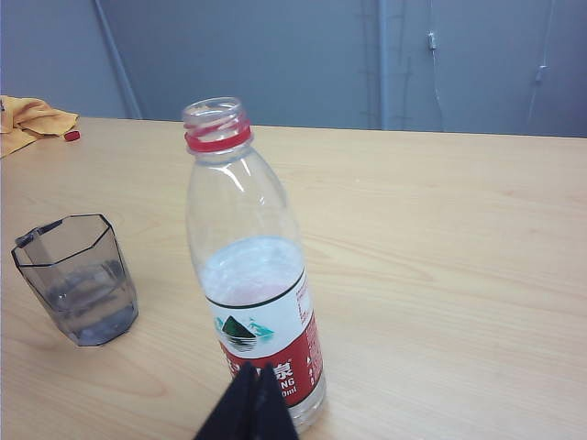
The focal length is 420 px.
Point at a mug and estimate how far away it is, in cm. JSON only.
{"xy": [78, 280], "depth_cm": 34.5}
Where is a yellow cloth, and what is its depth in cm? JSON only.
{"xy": [33, 118], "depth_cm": 99.2}
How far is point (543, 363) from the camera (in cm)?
31.1
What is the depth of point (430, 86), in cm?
180.1
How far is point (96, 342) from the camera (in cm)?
38.1
